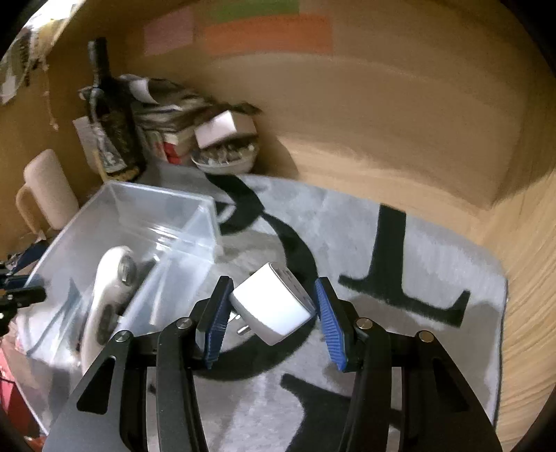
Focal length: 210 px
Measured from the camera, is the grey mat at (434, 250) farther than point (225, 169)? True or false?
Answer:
False
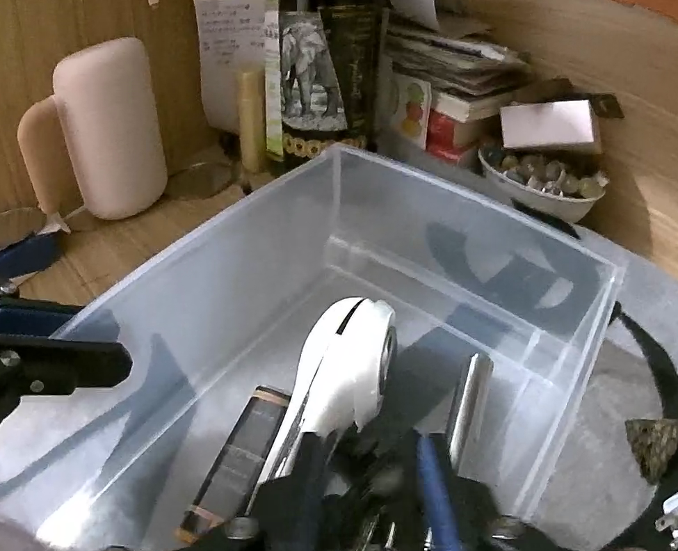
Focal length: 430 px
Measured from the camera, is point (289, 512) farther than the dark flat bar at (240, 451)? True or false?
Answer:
False
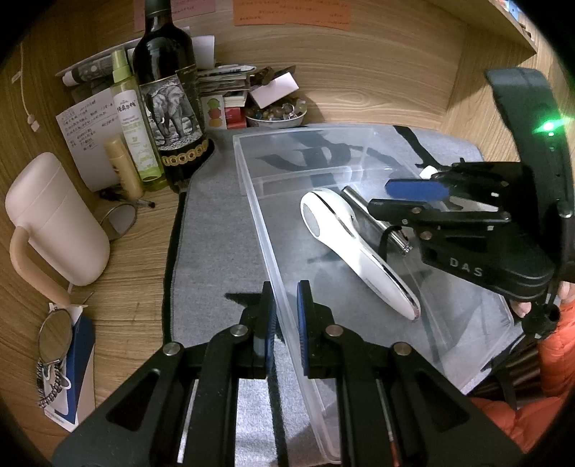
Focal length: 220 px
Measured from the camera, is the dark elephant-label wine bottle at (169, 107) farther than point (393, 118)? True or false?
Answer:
False
